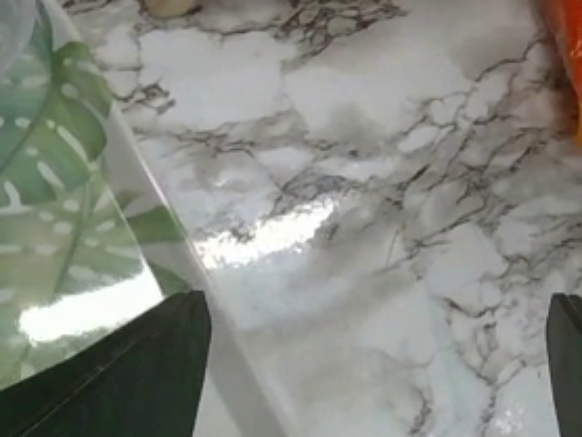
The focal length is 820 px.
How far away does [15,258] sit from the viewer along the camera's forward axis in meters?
0.279

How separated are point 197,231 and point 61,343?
63mm

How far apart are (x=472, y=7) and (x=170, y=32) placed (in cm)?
15.3

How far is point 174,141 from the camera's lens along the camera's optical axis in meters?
0.315

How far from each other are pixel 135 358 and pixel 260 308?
7.85 inches

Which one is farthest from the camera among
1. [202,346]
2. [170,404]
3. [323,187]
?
[323,187]

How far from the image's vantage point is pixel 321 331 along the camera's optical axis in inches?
12.71

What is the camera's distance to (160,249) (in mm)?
293

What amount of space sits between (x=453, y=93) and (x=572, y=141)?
0.244 feet

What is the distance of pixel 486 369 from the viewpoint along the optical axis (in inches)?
13.82

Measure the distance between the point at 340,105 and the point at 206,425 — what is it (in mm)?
142

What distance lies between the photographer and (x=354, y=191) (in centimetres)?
34.2

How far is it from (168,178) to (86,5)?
0.070m

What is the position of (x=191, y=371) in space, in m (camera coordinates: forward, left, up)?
(0.144, 0.016, -0.026)

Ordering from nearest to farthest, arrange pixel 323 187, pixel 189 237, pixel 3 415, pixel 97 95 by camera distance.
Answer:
pixel 3 415 → pixel 97 95 → pixel 189 237 → pixel 323 187

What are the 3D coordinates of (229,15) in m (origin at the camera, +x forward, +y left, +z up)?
(0.336, 0.024, 0.082)

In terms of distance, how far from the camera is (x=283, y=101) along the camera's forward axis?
0.338 metres

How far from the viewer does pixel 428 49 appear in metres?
0.375

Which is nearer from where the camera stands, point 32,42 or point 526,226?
point 32,42

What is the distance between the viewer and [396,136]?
14.06 inches

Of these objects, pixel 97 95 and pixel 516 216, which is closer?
pixel 97 95

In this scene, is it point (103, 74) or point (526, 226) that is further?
point (526, 226)

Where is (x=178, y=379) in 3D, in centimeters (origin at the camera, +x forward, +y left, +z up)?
(13.6, 1.8, -2.6)
